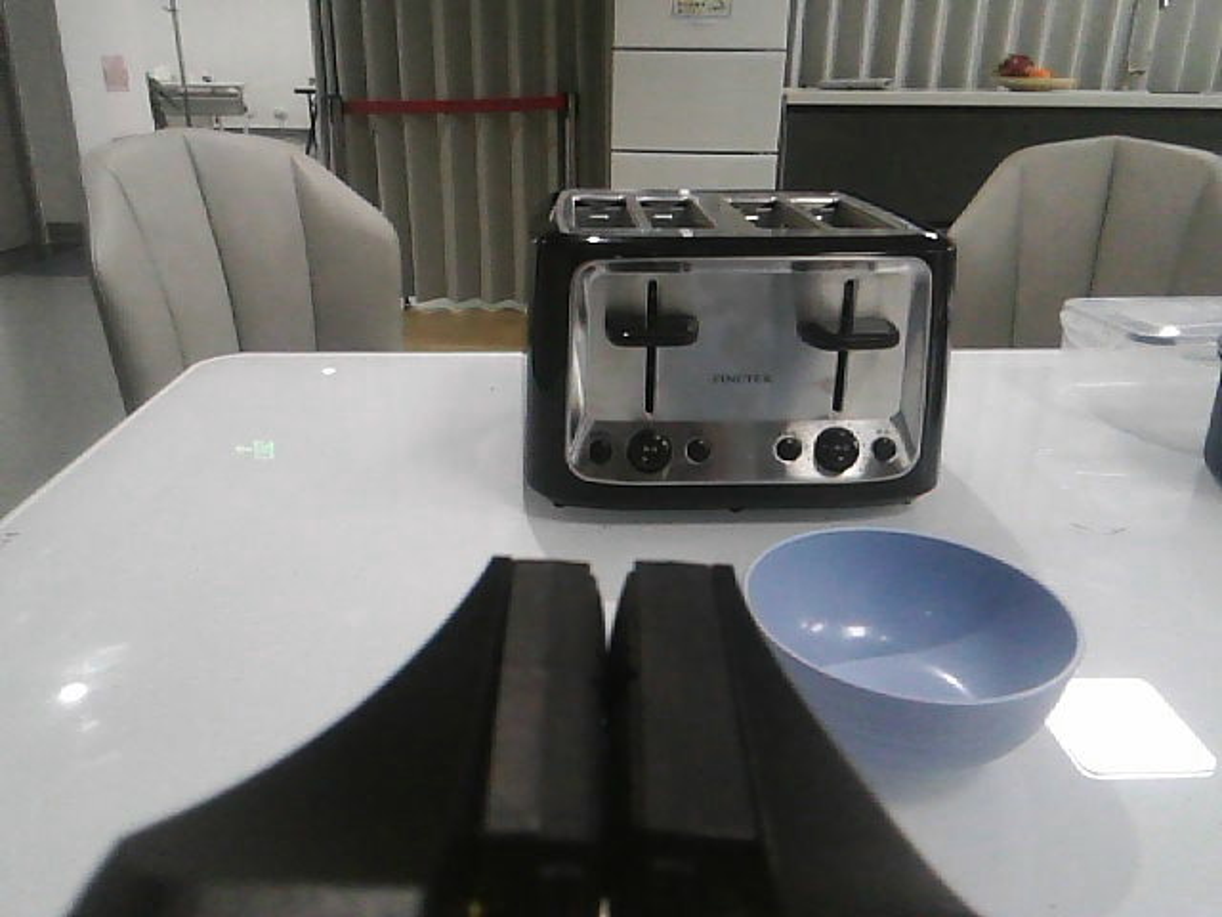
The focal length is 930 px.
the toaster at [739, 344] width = 0.25 metres.
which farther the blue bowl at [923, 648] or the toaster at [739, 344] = The toaster.
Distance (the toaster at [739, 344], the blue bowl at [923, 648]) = 0.20 metres.
